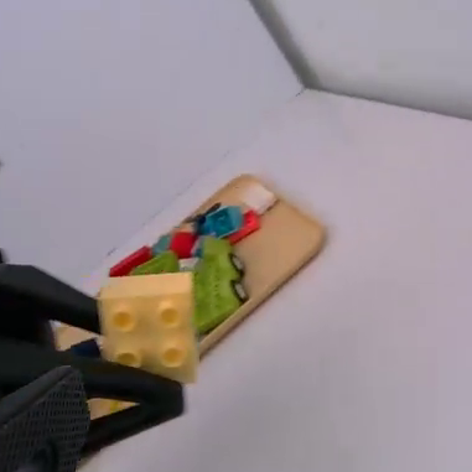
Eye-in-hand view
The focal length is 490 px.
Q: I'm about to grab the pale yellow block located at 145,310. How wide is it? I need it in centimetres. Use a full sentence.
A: To grasp the pale yellow block located at 145,310, the gripper must open about 3.2 cm.
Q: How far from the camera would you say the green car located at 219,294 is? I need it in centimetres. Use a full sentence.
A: The distance between the lens and the green car located at 219,294 is 48.5 cm.
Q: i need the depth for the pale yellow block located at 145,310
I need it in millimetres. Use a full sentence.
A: Measured from the camera, the pale yellow block located at 145,310 is 176 mm away.
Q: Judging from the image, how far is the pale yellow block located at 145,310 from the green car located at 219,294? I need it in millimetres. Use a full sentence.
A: The straight-line distance between the pale yellow block located at 145,310 and the green car located at 219,294 is 313 mm.
